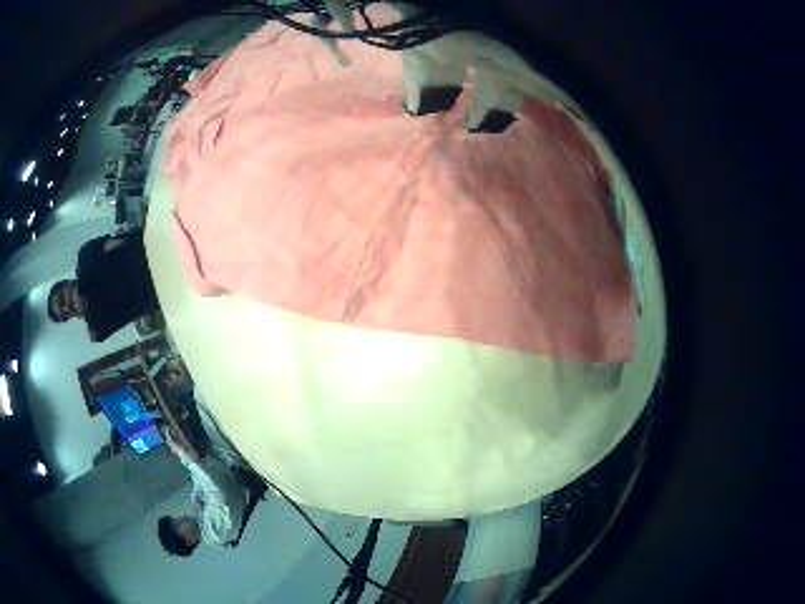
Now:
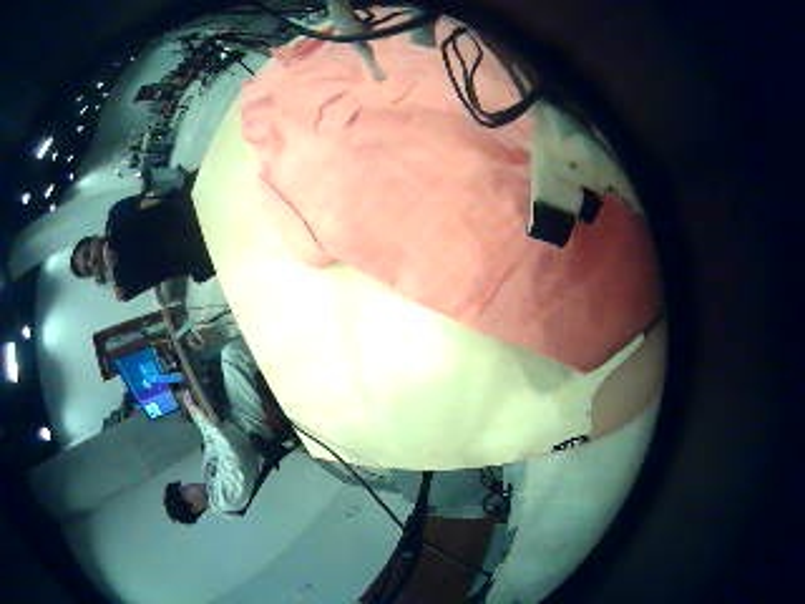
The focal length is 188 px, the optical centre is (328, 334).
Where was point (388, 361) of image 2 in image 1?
[299, 424]
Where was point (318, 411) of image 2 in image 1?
[264, 458]
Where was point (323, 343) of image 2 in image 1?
[247, 401]
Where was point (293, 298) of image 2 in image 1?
[216, 356]
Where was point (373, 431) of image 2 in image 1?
[311, 481]
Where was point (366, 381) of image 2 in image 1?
[288, 439]
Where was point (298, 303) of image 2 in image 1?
[220, 361]
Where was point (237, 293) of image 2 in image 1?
[181, 344]
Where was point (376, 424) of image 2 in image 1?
[311, 475]
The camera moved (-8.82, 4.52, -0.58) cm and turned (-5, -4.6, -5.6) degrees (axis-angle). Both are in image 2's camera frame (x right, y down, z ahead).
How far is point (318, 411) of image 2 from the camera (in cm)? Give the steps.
In image 1: (264, 458)
Lens distortion: too large to triangulate
Estimated depth ≈ 31.0 cm
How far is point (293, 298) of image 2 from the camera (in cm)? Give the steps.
In image 1: (216, 356)
Lens distortion: too large to triangulate
Estimated depth ≈ 25.5 cm
